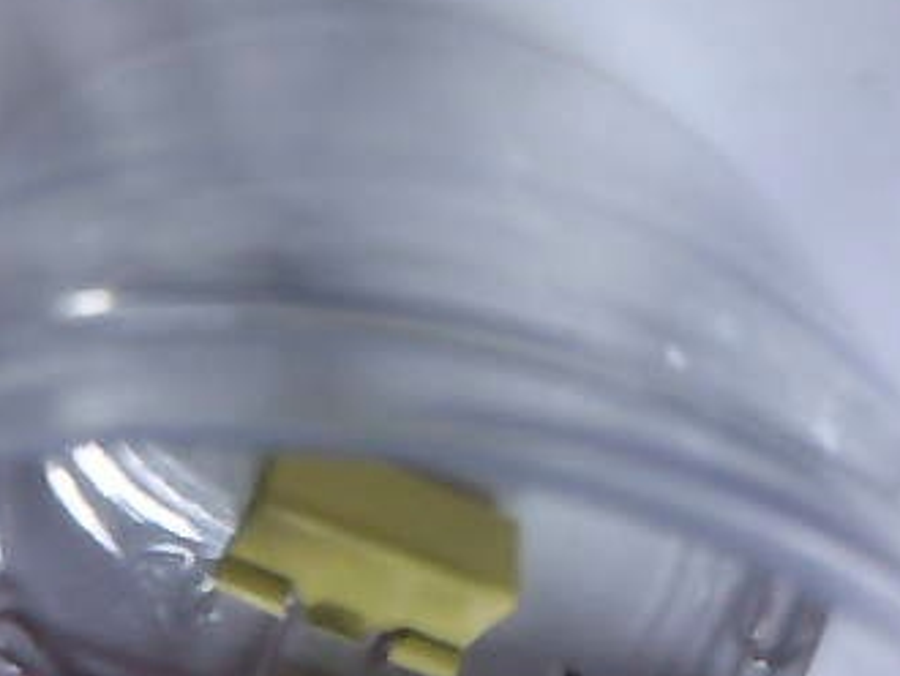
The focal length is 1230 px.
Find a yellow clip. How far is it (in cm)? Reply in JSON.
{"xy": [377, 562], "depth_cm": 11.2}
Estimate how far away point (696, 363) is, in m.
0.115
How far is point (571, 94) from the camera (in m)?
0.108
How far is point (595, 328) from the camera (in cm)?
11.3
